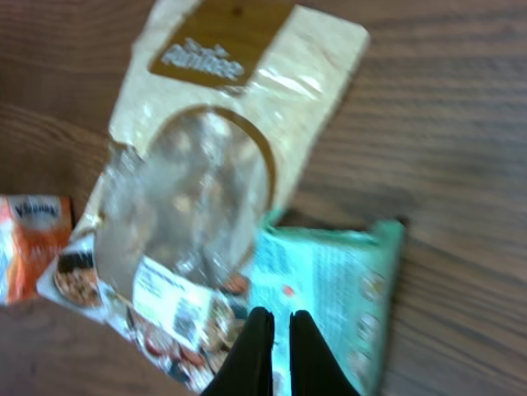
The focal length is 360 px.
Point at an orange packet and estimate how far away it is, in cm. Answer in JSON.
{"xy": [26, 219], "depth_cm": 25.0}
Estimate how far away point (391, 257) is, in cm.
15.9
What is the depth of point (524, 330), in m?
0.158
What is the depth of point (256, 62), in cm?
18.6
